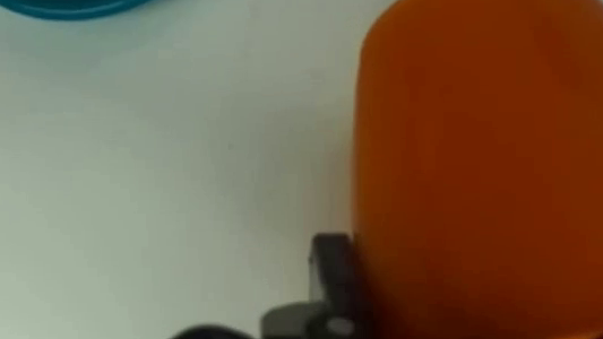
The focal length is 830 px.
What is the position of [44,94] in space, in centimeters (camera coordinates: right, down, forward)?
(-7.0, -2.1, 22.1)

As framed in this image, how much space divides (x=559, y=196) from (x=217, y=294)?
10.4 cm

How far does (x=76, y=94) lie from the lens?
0.723 feet

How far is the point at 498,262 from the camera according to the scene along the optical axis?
0.132 m

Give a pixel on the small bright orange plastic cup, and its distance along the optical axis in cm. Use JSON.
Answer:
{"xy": [549, 172], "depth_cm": 13.9}

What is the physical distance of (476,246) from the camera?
5.30 inches

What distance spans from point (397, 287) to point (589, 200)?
33 mm

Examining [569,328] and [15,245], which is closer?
[569,328]

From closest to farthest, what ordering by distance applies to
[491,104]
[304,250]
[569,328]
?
[569,328] < [491,104] < [304,250]

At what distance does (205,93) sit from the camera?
0.217 m

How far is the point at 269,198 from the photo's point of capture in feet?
0.705

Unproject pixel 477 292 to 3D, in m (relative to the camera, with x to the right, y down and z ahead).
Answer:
(0.027, 0.019, 0.130)

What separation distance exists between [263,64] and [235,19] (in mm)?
14

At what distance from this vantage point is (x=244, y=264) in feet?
0.700

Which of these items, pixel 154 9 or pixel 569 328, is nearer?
pixel 569 328

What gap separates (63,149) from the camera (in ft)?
0.721

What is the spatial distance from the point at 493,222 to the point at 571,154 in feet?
0.057

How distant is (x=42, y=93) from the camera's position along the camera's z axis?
0.221 meters
